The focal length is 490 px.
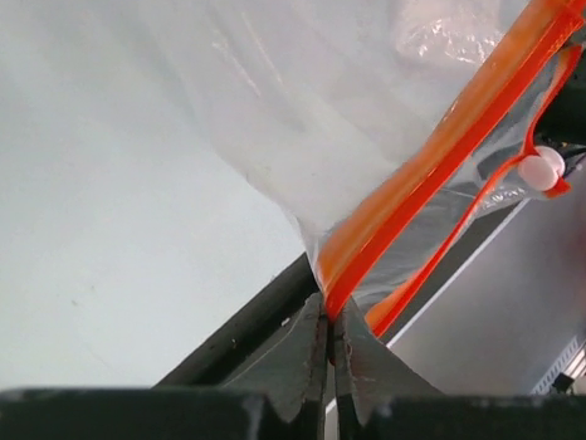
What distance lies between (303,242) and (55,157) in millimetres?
183

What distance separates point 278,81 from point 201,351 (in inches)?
8.68

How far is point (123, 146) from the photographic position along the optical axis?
0.330 m

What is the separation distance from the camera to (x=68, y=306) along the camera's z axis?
0.336 meters

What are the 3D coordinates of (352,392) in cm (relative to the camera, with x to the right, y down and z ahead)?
(0.9, 2.7, 7.4)

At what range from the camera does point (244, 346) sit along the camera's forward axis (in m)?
0.421

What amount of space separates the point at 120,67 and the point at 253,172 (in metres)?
0.116

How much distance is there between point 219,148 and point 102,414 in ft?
1.112

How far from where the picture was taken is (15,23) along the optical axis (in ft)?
0.936

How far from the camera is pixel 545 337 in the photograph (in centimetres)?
71.1

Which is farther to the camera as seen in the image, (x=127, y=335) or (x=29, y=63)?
(x=127, y=335)

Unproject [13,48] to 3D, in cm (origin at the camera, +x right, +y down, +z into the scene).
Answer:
(-15.3, -9.4, 28.8)

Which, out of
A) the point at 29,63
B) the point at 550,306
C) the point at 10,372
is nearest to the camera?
the point at 29,63

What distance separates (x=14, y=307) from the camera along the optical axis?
12.56 inches

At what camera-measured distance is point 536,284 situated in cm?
65.2

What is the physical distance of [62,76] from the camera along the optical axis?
303 mm

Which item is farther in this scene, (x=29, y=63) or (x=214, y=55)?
(x=214, y=55)
